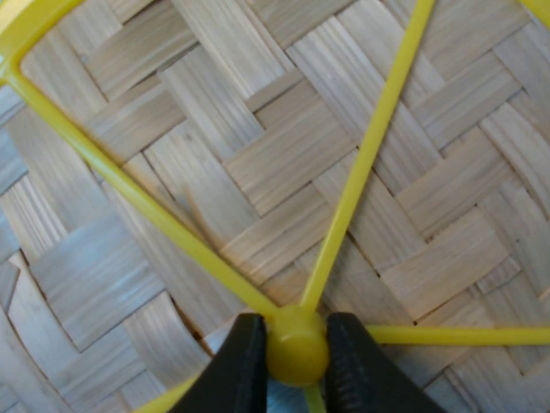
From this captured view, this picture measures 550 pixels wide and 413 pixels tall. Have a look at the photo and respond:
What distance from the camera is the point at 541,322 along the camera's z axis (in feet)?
0.40

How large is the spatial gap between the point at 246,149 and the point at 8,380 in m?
0.08

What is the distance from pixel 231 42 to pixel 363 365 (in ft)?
0.26

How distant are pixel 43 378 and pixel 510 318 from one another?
11.1cm

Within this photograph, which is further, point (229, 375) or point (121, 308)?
point (121, 308)

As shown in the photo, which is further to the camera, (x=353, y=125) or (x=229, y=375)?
(x=353, y=125)

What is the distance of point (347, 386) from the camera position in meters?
0.09

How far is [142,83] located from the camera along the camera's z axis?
0.406 ft

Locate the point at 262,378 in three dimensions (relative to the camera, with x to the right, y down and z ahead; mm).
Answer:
(-2, 33, 98)

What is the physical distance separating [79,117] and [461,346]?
0.343ft

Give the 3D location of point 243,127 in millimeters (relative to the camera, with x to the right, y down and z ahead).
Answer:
(-7, -18, 122)

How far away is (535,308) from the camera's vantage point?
0.12 metres

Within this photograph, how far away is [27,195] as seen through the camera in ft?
0.41

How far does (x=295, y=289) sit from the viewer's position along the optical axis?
0.388 ft

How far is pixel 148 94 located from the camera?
0.405ft

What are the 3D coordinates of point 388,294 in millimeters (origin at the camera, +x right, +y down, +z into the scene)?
(26, 20, 120)

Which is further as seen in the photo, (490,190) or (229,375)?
(490,190)

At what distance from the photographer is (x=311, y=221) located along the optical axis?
12.0 cm

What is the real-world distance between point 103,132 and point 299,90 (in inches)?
1.86

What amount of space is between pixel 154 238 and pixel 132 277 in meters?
0.01

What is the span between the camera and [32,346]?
0.406 ft
